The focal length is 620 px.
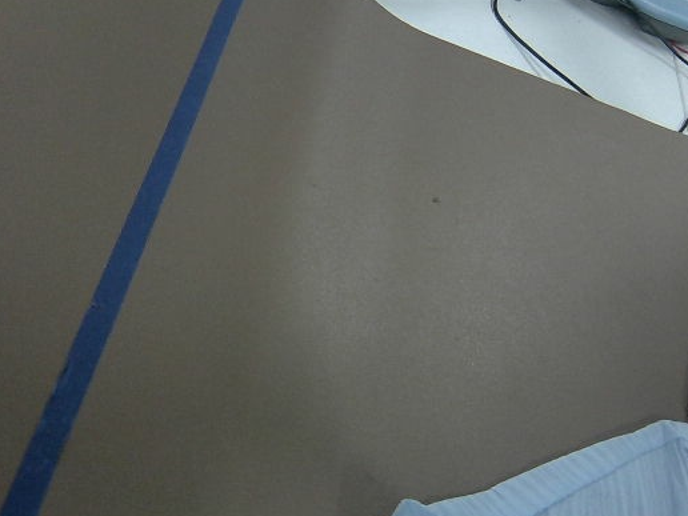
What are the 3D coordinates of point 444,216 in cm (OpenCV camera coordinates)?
(4.8, -2.0, 29.2)

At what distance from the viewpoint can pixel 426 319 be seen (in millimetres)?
261

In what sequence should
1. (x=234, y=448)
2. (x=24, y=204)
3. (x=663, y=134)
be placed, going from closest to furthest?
(x=234, y=448) → (x=24, y=204) → (x=663, y=134)

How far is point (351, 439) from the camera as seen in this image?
8.90 inches

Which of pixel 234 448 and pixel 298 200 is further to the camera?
pixel 298 200

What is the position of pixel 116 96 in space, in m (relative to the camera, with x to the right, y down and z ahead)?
(-0.096, -0.069, 0.271)

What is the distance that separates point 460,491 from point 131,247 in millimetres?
154

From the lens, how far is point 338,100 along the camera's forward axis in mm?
308

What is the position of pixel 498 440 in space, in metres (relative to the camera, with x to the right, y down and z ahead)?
(0.061, 0.073, 0.243)

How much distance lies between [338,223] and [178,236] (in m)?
0.067

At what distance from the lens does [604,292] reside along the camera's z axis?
299 mm

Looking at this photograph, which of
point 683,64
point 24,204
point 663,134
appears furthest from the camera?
point 683,64

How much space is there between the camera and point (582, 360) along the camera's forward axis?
10.79 inches

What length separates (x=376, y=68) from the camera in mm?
328

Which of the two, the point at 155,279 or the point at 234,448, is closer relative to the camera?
the point at 234,448

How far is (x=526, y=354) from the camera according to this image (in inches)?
10.52

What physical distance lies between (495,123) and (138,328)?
0.215 m

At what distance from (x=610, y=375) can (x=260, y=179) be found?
179 mm

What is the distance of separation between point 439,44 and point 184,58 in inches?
5.70

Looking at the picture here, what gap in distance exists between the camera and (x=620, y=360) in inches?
11.04

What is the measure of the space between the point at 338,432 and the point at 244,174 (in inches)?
4.59

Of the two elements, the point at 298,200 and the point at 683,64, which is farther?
the point at 683,64

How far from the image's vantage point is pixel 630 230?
32.6cm
